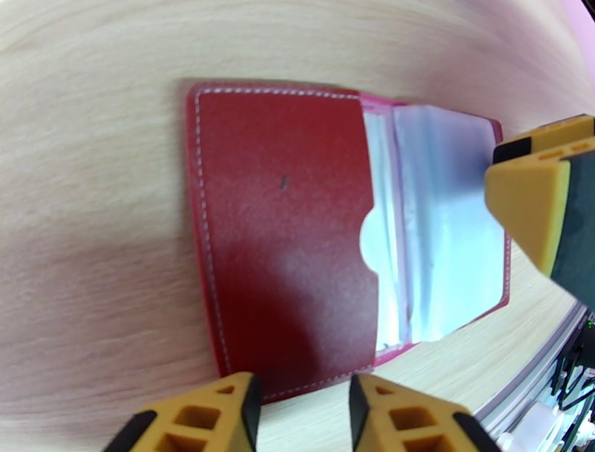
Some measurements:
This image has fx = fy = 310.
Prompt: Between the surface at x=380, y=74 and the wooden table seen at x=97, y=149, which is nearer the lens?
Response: the wooden table seen at x=97, y=149

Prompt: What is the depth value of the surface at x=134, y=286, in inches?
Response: roughly 3.3 in

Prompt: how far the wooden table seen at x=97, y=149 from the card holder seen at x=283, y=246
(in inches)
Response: roughly 2.6 in

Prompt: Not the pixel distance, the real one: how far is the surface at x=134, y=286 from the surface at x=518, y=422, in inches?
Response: roughly 13.7 in

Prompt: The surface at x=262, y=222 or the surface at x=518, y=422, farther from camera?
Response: the surface at x=518, y=422

